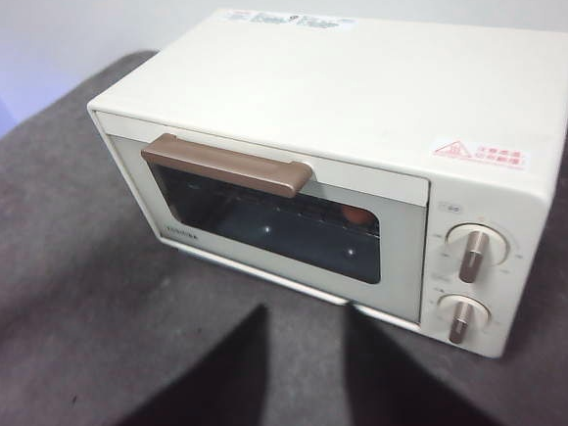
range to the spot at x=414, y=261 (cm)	32.0
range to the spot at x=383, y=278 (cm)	35.5
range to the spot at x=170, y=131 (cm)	35.1
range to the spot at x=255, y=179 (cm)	29.9
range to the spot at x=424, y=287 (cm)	33.1
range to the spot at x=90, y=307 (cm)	48.2
